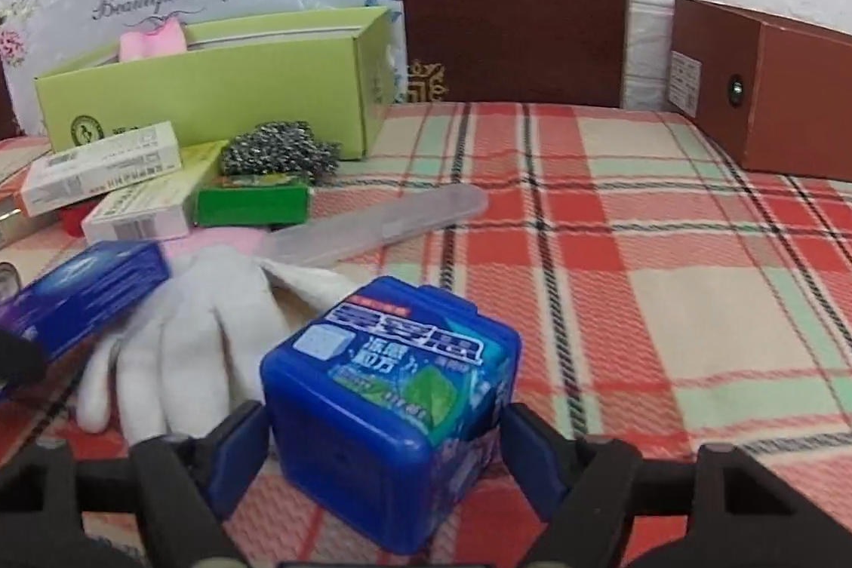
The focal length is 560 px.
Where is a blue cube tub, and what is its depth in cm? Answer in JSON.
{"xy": [389, 399], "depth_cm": 12.0}
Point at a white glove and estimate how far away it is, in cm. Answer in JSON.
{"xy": [201, 331], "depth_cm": 20.9}
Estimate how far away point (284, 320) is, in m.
0.222
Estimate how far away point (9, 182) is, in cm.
43.4
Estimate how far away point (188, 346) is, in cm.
20.3
